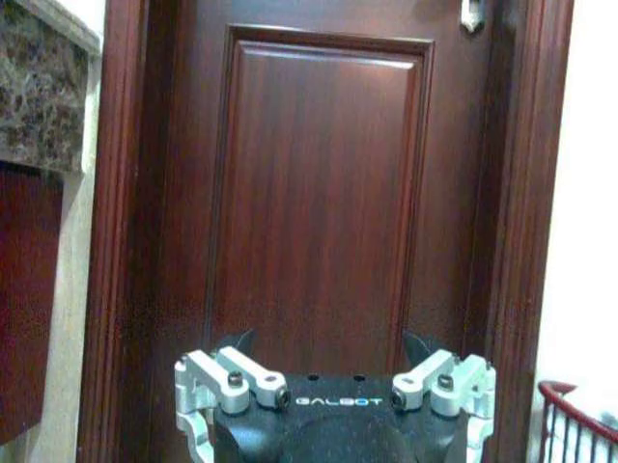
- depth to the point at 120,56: 23 in.
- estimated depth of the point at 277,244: 26 in.
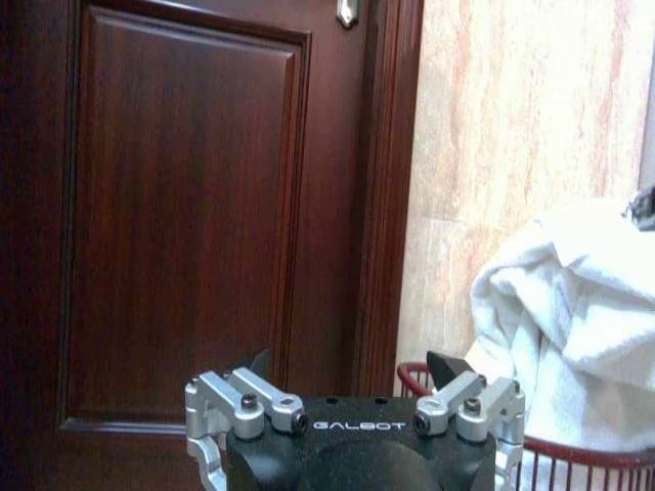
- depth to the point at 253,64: 26 in.
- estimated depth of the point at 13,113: 23 in.
